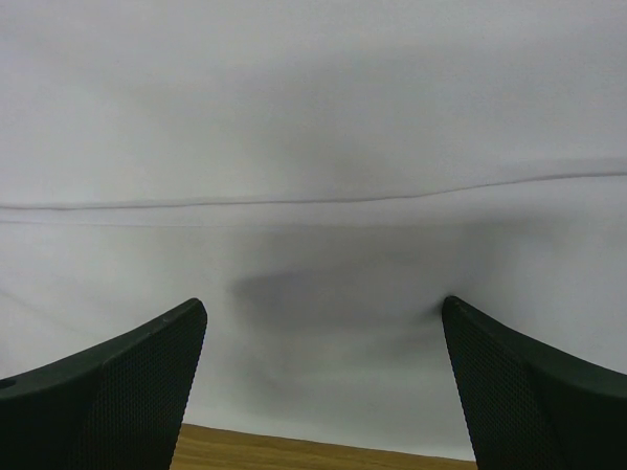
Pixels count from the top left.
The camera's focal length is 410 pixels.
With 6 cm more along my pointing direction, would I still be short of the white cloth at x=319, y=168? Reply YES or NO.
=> NO
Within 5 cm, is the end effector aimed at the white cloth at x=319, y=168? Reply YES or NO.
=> YES
